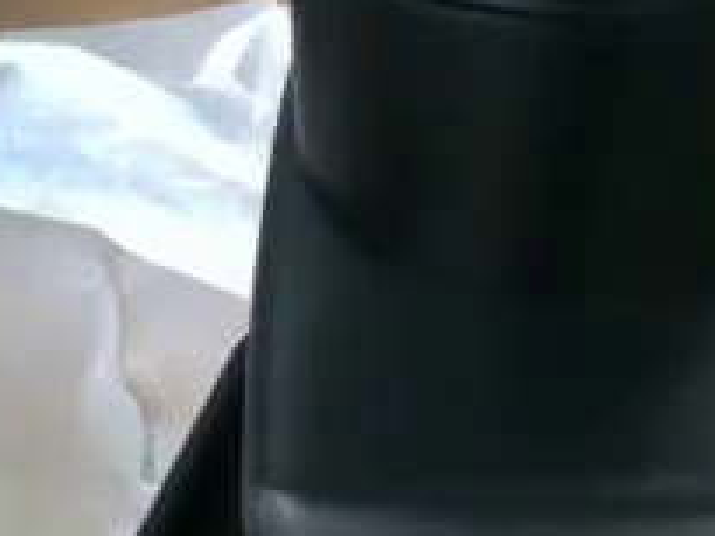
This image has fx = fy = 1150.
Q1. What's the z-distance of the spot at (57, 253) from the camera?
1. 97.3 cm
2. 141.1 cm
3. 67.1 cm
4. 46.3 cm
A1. 4

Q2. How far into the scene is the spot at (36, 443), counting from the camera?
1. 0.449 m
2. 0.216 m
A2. 1

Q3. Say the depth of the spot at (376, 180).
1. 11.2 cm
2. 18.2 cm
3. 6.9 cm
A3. 3

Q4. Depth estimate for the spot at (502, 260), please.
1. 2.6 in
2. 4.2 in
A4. 1

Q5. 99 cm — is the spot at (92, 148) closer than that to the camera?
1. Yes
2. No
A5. 1

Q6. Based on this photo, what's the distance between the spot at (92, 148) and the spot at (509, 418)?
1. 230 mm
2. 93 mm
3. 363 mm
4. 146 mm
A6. 3

